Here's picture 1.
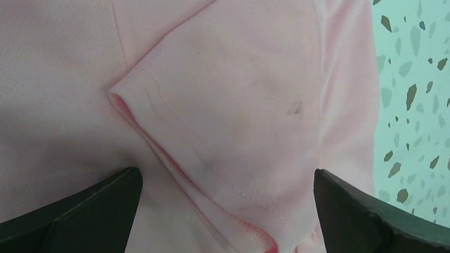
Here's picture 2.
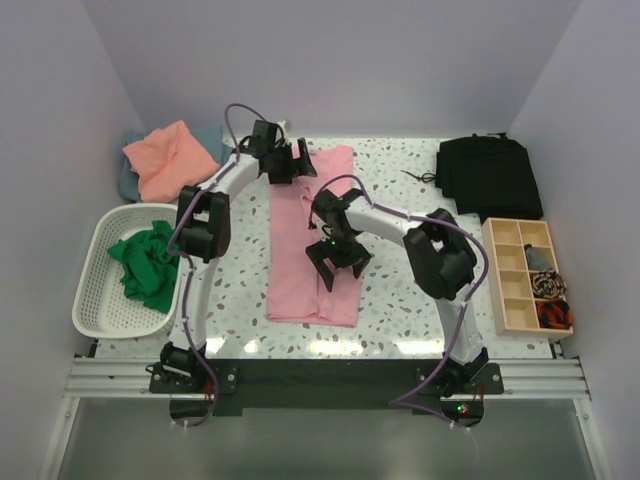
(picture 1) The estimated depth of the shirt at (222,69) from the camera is one hundred fifty-two millimetres.
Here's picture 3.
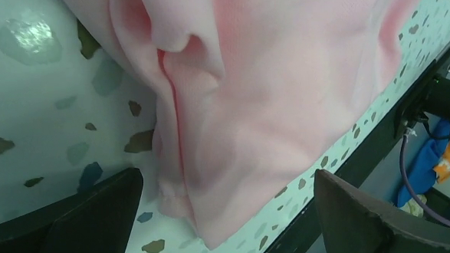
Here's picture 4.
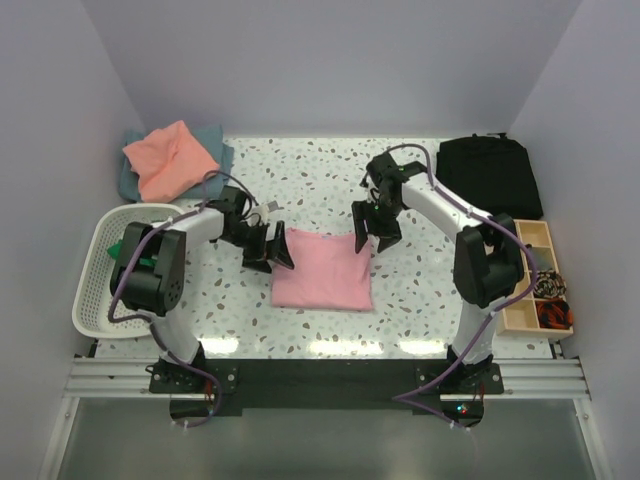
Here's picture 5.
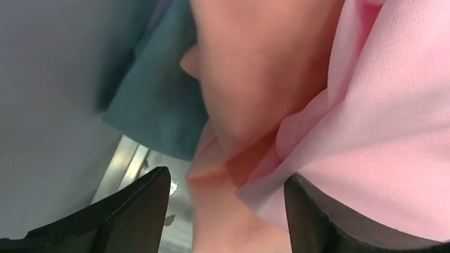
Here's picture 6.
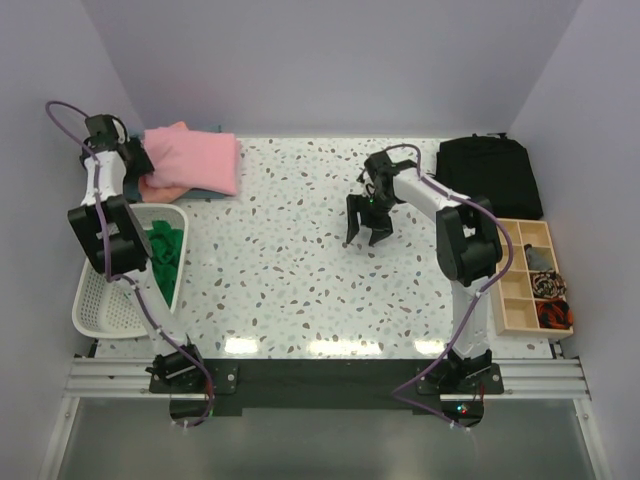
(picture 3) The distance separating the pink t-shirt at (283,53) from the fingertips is sixty-nine millimetres.
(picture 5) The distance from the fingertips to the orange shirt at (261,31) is seventy millimetres.
